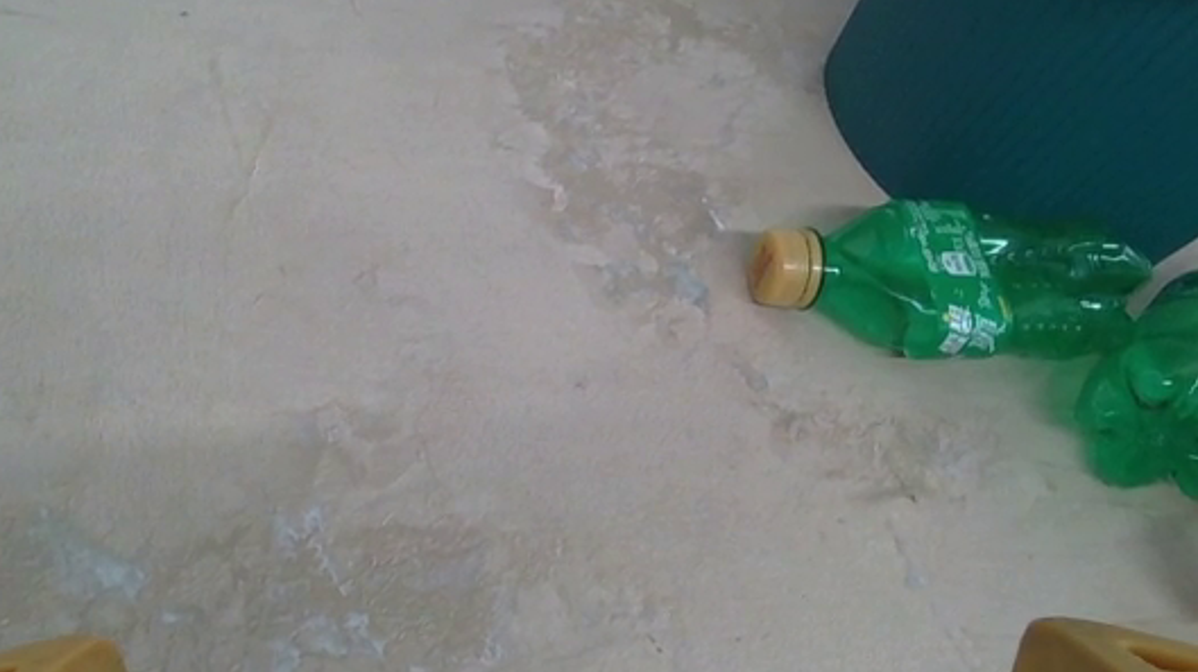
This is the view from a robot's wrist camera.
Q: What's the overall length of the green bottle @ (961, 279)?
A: 15.6 centimeters.
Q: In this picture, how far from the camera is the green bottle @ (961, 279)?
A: 33.9 centimeters.
